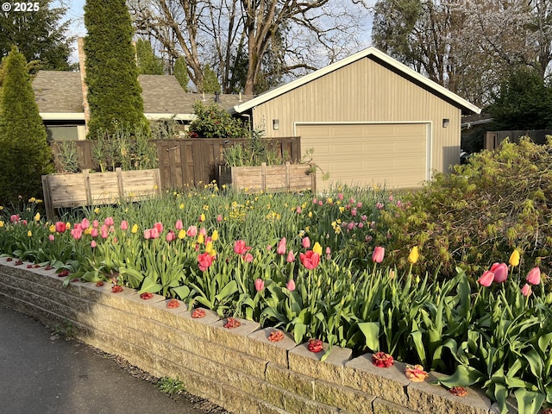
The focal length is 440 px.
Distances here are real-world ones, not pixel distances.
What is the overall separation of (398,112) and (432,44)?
22288 mm

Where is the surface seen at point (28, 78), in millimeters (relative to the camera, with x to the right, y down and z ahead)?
(-4873, -2526, 8672)

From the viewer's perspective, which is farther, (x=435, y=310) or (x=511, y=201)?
(x=511, y=201)

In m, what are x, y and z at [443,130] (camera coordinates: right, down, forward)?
(5.46, -2.49, 14.32)

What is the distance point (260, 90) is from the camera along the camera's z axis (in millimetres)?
28172

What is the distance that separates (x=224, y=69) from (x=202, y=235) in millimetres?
28285

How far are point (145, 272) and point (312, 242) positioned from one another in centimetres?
151

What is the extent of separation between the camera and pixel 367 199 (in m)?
5.39

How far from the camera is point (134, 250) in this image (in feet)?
10.6

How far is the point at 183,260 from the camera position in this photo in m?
3.12

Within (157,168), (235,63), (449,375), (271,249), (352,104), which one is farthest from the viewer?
(235,63)

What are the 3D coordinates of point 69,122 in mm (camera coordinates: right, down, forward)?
(-6235, -2538, 13273)

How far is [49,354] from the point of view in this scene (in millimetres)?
3160

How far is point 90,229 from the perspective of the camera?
10.9 ft

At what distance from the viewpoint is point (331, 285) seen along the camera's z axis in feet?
8.42

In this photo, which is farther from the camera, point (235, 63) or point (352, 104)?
point (235, 63)

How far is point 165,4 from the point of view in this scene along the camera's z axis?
2338 centimetres

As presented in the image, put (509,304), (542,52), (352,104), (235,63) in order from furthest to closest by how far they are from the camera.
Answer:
(235,63)
(542,52)
(352,104)
(509,304)

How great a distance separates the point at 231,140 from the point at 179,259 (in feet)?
21.5

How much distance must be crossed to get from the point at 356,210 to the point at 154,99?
12106 millimetres

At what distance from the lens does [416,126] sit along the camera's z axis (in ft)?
46.4

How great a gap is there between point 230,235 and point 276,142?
5.72 meters

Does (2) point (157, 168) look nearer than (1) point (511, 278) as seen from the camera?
No
